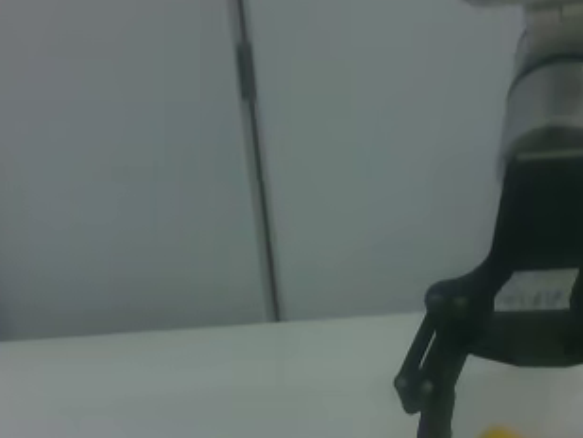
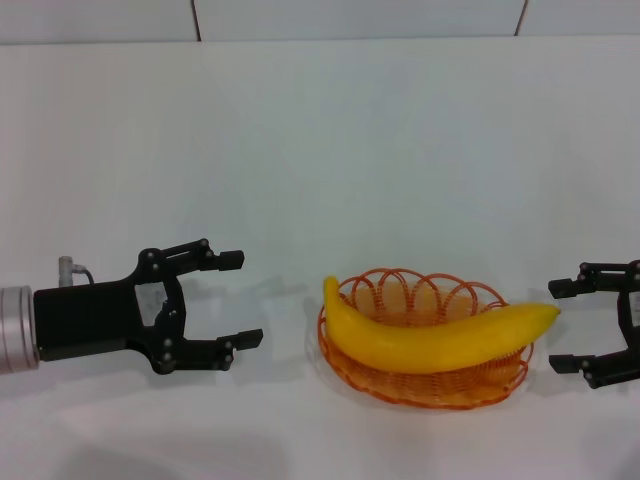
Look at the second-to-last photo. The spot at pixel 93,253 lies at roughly 898 mm from the camera.
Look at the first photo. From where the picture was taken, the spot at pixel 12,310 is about 920 mm away.
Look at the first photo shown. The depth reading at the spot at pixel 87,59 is 863 mm.
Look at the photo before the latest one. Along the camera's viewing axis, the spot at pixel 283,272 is 880 mm out.
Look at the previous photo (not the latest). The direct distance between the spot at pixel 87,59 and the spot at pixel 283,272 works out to 219 mm.
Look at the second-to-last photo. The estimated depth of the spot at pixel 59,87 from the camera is 871 mm.
